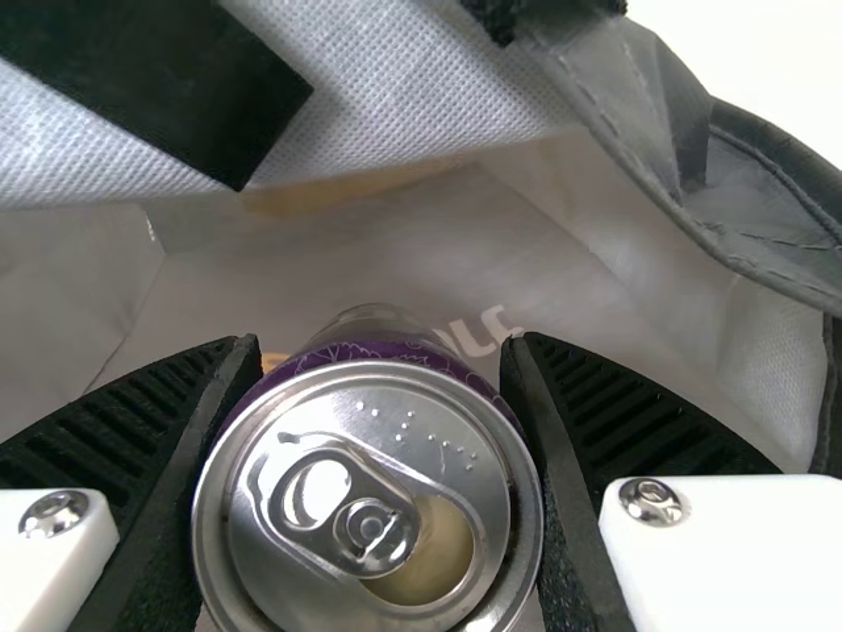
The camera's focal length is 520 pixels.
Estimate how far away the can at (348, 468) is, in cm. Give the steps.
Physical size ≈ 5.1 cm
Edges: (204, 468), (533, 468)
Size in pixels = 533 - 204 = 329 px
Distance = focal length × physical size / size in pixels = 520 × 5.1 / 329 = 8.1 cm
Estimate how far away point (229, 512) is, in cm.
8.0
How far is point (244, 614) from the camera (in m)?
0.078
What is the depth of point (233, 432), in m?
0.080
